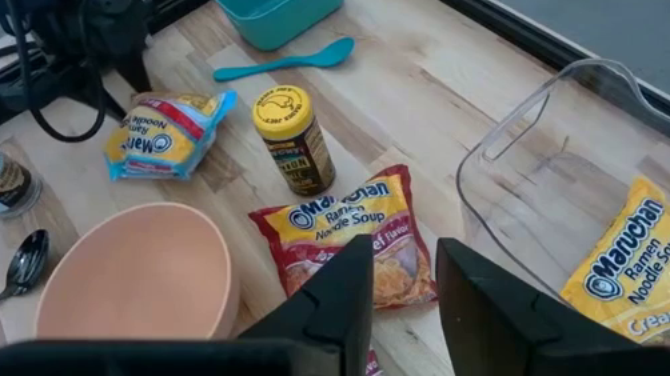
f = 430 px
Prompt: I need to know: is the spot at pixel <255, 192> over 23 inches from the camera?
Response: nope

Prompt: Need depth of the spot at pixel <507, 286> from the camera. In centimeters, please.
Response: 7.4 centimeters

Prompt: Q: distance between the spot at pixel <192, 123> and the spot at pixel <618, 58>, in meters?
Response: 1.625 meters

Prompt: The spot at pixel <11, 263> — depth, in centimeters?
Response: 43.5 centimeters

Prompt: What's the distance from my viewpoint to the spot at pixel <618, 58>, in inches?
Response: 58.7 inches

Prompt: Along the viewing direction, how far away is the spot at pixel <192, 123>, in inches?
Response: 17.5 inches

